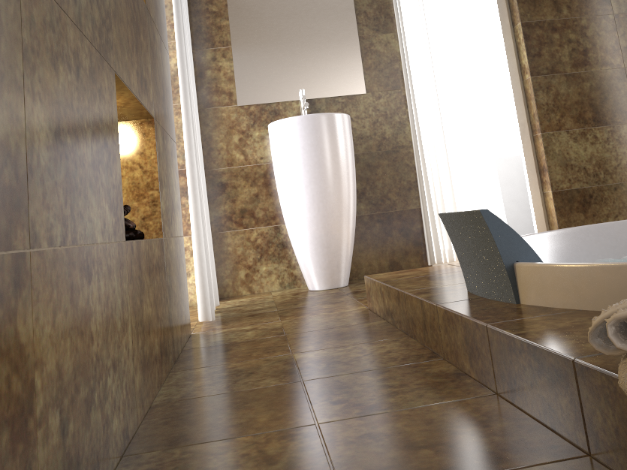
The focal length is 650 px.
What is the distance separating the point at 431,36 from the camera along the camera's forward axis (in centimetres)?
380

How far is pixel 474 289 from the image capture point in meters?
1.67

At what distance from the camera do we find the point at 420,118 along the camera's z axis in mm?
3804

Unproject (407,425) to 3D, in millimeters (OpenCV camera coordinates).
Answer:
(157, 308, 1161)

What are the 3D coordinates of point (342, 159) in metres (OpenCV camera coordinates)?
(0.15, -0.39, 3.39)

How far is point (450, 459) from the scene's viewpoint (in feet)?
3.25

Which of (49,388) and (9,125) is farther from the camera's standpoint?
(49,388)

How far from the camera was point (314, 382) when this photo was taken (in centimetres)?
154

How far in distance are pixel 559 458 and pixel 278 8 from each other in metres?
3.29

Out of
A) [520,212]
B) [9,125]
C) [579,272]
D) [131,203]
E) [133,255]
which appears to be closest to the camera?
[9,125]

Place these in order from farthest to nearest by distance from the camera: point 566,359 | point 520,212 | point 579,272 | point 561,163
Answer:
point 520,212 > point 561,163 > point 579,272 > point 566,359

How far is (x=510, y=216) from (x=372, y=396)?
18.2ft

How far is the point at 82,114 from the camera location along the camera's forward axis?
1.05m

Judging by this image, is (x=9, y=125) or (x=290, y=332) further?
(x=290, y=332)

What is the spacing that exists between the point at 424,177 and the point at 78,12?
2923 mm

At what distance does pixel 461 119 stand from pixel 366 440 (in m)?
3.01

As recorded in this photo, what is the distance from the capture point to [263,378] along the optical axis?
5.39 ft

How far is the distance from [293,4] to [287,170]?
3.62 ft

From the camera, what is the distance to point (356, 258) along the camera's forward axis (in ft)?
12.5

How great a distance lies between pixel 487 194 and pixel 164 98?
89.2 inches

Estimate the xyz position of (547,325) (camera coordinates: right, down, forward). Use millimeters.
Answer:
(407, 154, 1178)

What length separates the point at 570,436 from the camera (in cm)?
99

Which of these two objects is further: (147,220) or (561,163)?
(561,163)
